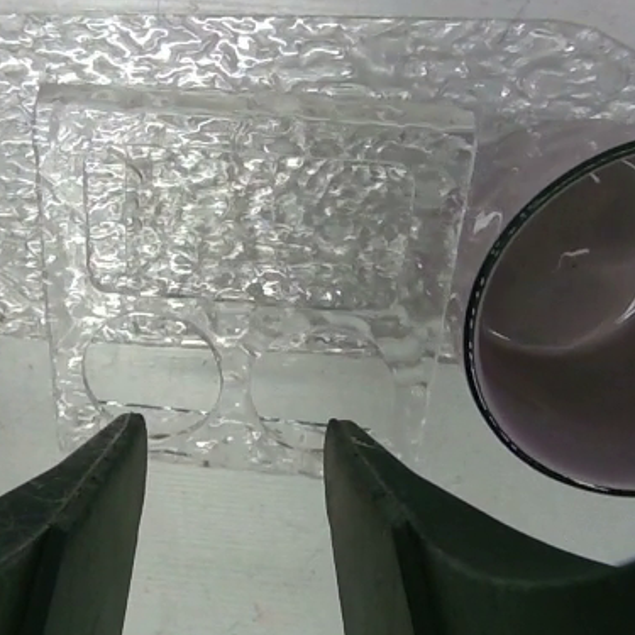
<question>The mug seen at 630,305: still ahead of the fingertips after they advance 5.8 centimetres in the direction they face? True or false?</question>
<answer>true</answer>
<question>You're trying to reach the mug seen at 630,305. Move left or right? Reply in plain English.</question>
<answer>With the gripper as reference, the mug seen at 630,305 sits to the right.</answer>
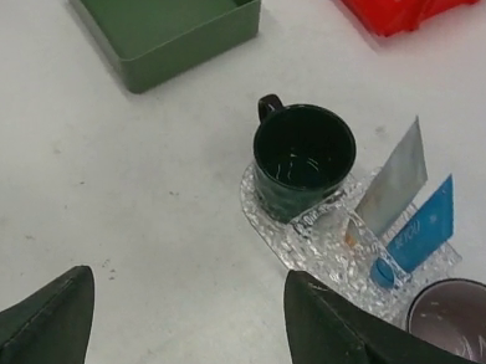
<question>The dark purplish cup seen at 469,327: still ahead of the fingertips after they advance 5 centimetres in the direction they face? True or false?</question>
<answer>true</answer>
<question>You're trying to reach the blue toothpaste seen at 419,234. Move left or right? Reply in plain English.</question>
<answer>With the gripper as reference, the blue toothpaste seen at 419,234 sits to the right.</answer>
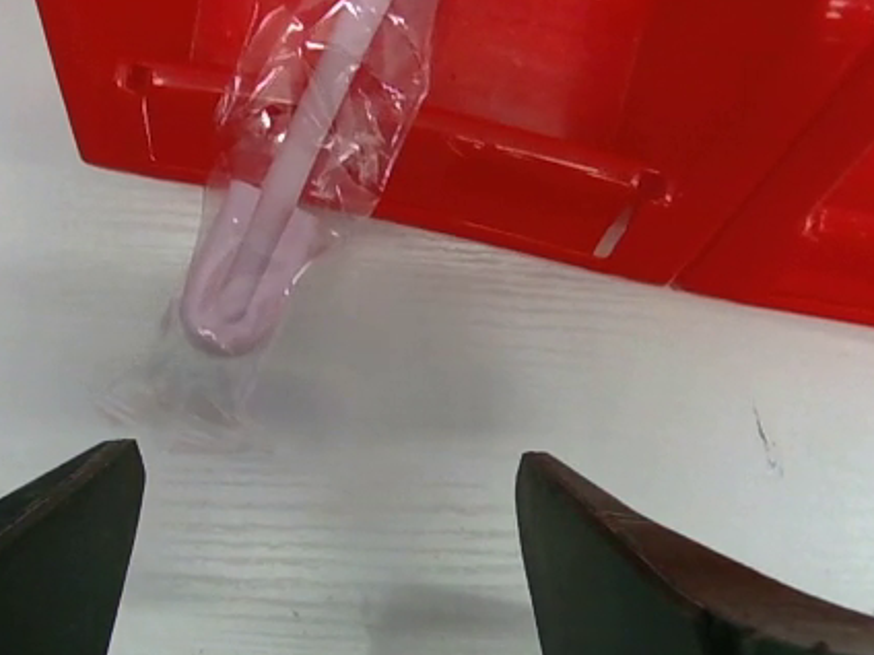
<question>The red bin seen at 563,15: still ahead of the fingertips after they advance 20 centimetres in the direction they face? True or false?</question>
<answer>false</answer>
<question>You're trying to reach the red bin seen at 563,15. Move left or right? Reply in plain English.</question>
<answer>With the gripper as reference, the red bin seen at 563,15 sits to the right.</answer>
